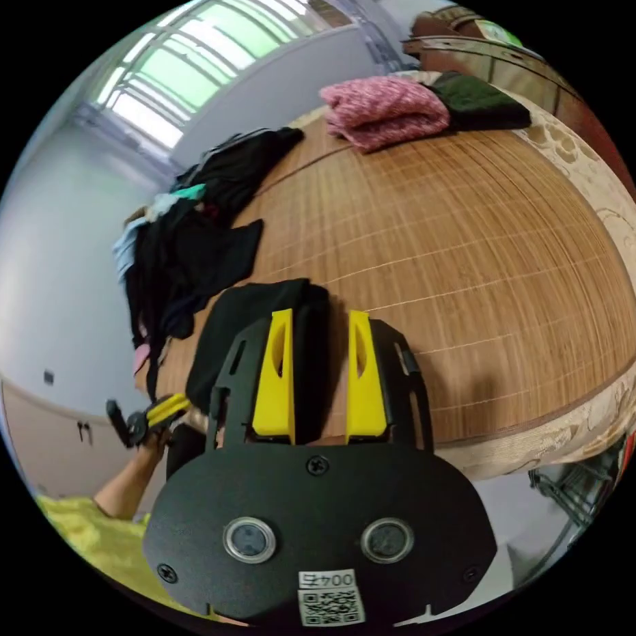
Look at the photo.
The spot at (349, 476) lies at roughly 0.041 metres from the camera.
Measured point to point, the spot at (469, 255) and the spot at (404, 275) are 0.097 metres apart.
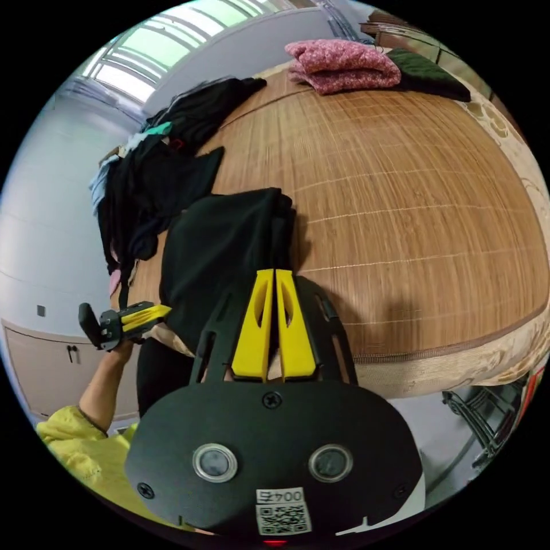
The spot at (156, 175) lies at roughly 0.370 metres from the camera.
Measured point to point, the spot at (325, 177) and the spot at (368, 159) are 0.078 metres apart.
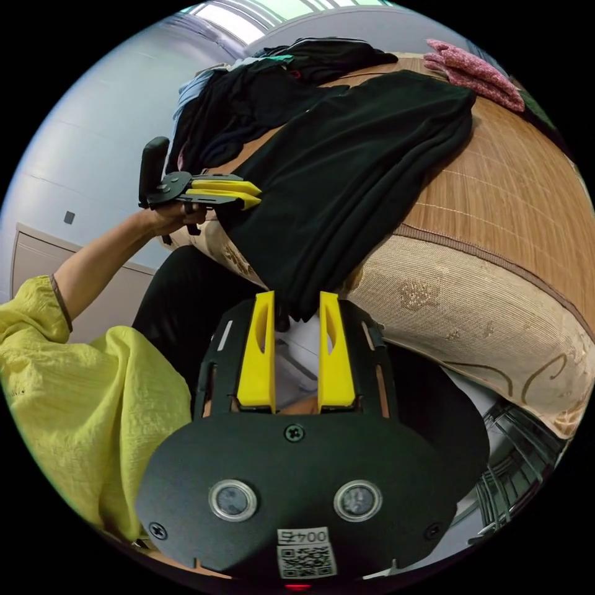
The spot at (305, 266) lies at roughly 0.186 metres from the camera.
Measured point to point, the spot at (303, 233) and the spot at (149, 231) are 0.273 metres apart.
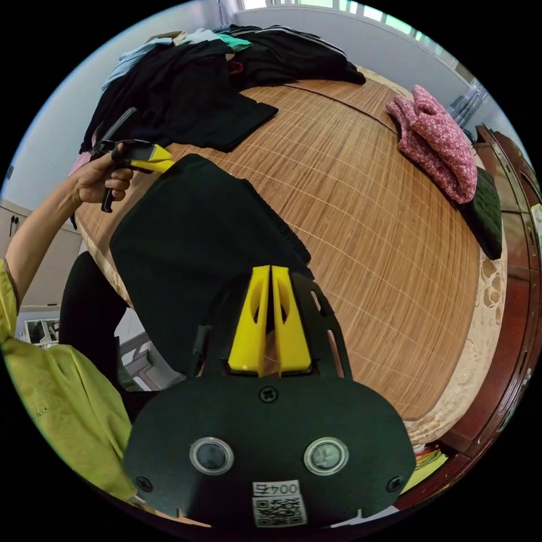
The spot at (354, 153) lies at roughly 0.246 metres from the camera.
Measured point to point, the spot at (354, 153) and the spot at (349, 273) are 0.262 metres apart.
